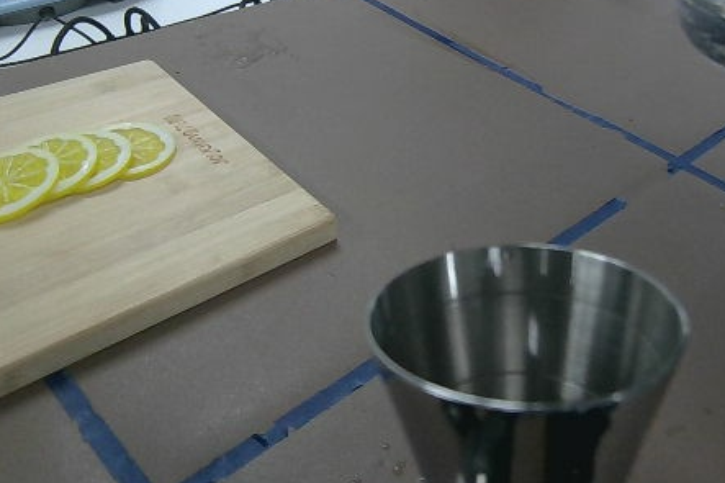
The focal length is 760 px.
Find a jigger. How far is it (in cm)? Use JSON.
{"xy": [529, 356], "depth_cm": 14.6}
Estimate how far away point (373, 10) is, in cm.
72.0
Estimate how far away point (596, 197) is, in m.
0.500
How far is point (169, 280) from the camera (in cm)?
38.2
